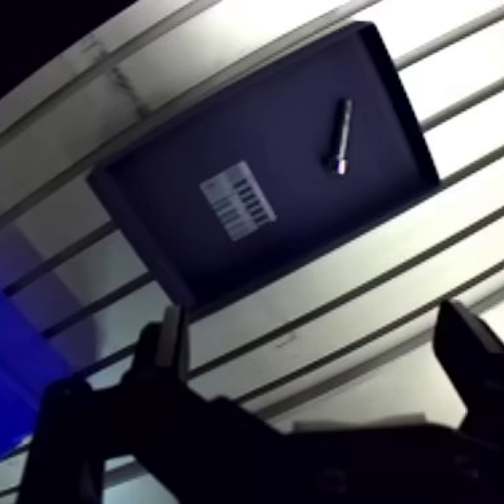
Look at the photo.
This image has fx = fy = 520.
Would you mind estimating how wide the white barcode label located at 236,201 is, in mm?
around 36 millimetres

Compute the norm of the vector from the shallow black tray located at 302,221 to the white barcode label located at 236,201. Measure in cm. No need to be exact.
around 5 centimetres

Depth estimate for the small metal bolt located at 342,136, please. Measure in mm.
around 333 millimetres

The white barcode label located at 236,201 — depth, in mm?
around 361 millimetres

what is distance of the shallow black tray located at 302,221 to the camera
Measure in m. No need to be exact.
around 0.37 metres

